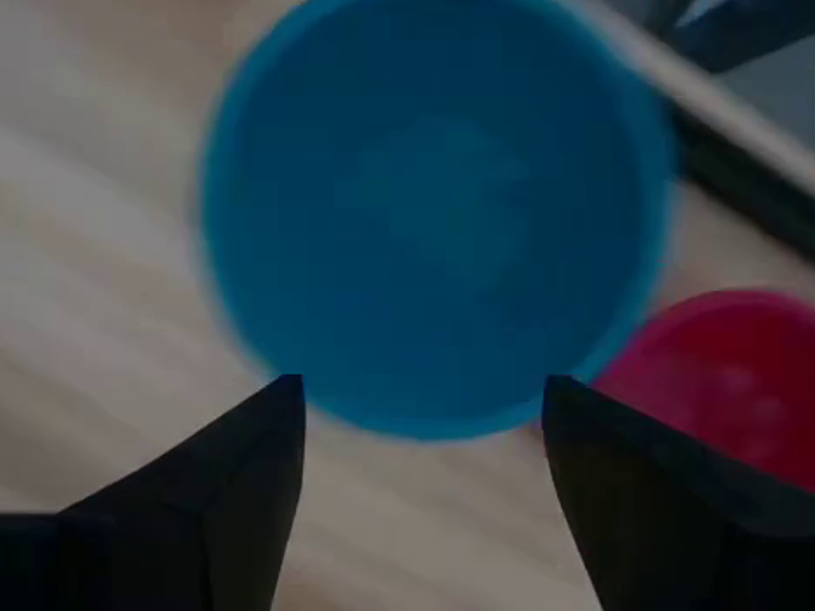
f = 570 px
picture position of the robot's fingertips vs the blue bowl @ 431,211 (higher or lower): Lower
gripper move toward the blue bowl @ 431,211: Right 0.018m, then up 0.005m, then forward 0.147m
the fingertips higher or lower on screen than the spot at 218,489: Higher
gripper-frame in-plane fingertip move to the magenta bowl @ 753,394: Right 0.163m, then down 0.071m
